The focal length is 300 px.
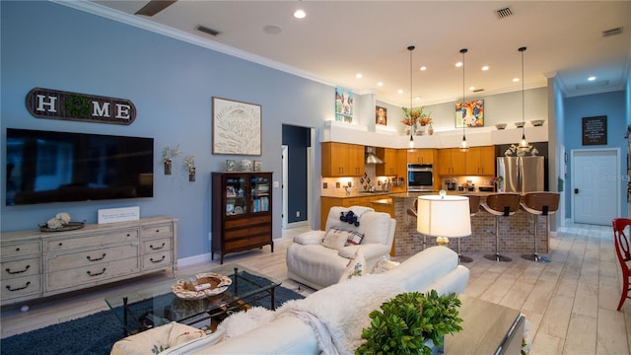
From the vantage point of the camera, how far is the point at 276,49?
16.7ft

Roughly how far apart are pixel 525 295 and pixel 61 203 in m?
5.53

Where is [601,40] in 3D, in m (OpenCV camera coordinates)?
(4.54, -2.16, 4.79)

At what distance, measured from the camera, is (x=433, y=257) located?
1.91 m

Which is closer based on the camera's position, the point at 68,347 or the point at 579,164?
the point at 68,347

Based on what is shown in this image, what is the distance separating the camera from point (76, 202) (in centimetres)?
364

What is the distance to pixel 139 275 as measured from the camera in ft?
12.4

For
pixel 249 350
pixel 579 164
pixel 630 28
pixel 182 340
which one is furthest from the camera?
pixel 579 164

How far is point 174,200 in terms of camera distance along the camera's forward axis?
14.7ft

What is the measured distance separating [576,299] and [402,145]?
5489 mm

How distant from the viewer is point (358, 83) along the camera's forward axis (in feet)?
23.2

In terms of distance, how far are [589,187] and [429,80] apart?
5.17 meters

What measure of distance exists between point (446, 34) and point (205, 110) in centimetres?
387

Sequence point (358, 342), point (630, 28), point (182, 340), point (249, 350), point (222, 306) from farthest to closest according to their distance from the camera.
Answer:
point (630, 28) → point (222, 306) → point (182, 340) → point (358, 342) → point (249, 350)

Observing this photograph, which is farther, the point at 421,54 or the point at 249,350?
the point at 421,54

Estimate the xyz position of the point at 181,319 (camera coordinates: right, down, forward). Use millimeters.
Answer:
(-980, 1038, 2219)

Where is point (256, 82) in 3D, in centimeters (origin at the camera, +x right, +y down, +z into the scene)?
(-106, -172, 547)

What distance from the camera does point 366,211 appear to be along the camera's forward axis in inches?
152

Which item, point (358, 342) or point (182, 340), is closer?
point (358, 342)

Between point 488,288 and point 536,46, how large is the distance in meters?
4.05

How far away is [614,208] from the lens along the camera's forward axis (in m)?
7.39

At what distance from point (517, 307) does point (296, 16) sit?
429cm

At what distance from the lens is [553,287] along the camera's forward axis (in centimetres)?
373
